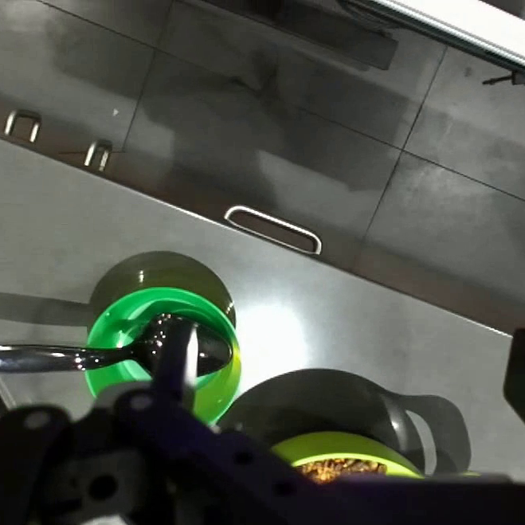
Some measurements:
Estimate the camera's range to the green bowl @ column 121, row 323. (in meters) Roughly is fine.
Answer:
about 0.46 m
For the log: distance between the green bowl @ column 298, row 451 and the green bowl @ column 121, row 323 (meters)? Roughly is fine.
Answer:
about 0.17 m
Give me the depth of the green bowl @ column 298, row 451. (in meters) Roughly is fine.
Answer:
about 0.43 m
